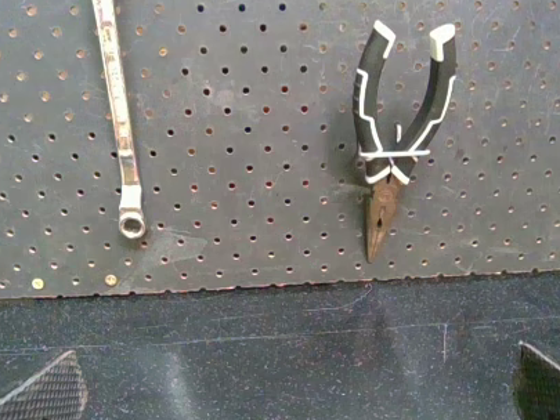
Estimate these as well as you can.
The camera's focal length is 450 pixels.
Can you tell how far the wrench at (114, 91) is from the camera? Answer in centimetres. 28.3 centimetres
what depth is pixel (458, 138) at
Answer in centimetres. 31.4 centimetres
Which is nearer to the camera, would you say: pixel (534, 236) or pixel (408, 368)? pixel (408, 368)
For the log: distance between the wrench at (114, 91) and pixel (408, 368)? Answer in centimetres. 25.2 centimetres
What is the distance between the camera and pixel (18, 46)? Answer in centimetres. 28.1 centimetres
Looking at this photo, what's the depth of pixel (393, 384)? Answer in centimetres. 26.5 centimetres
